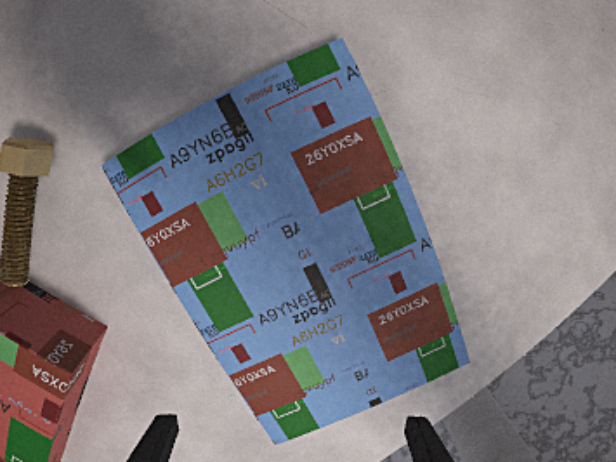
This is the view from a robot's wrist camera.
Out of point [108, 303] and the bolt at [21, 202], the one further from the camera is point [108, 303].
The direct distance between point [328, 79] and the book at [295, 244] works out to 9 cm.
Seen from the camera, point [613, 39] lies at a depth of 22 cm.
